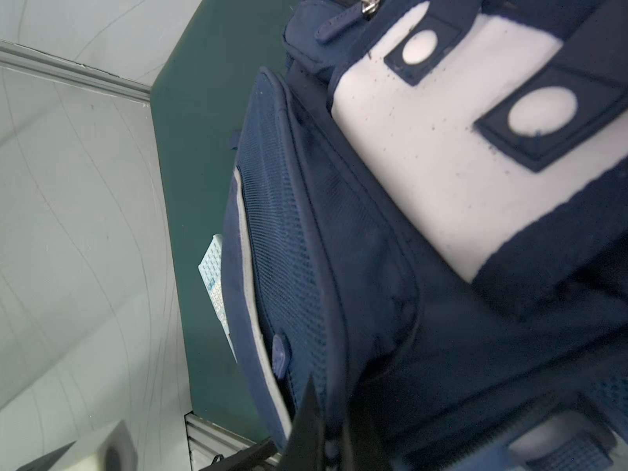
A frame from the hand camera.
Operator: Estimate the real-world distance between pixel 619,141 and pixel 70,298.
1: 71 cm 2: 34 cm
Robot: 1: 71 cm
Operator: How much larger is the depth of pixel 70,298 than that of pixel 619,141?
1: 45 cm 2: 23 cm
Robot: 1: 45 cm
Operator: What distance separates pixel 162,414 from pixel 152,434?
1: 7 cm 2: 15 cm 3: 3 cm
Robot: 3: 3 cm
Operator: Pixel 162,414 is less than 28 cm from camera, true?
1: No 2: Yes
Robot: 1: No
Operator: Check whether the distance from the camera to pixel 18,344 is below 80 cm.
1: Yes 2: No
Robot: 1: Yes
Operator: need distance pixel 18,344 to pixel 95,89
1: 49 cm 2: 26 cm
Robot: 1: 49 cm
